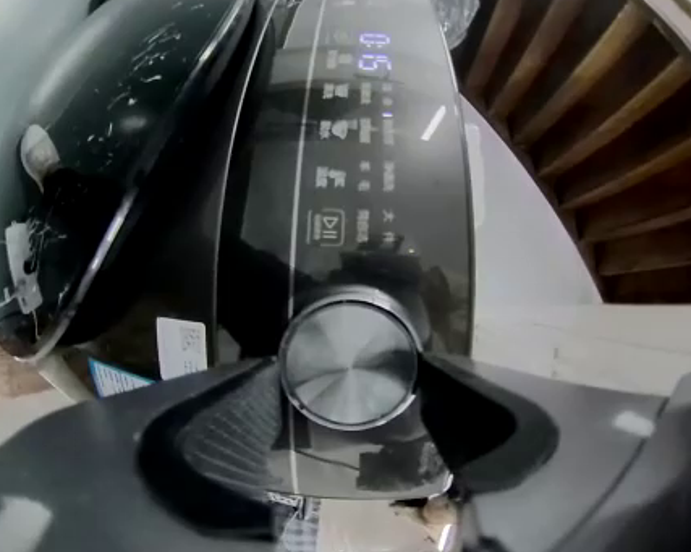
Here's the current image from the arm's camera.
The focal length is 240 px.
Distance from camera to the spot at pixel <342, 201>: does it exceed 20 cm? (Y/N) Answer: N
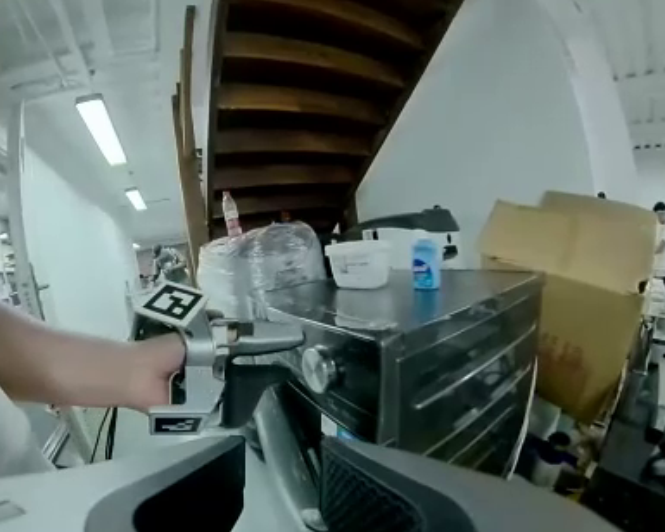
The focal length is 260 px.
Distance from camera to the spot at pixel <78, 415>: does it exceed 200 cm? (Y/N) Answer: N
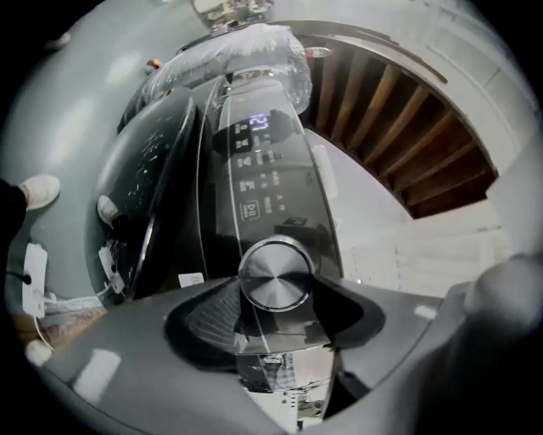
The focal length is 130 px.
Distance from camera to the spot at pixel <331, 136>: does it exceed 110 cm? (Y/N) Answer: Y
